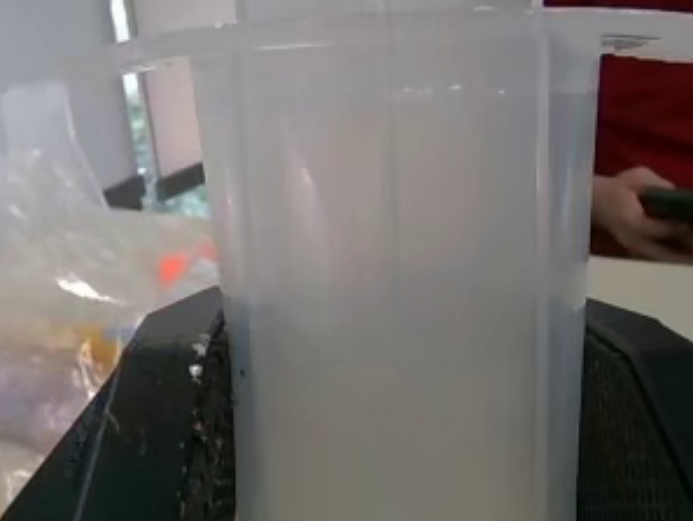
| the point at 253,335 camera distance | 3.4 inches |
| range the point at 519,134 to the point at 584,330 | 0.8 inches |
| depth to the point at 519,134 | 3.1 inches |
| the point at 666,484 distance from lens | 2.7 inches |
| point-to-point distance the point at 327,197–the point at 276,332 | 0.5 inches |
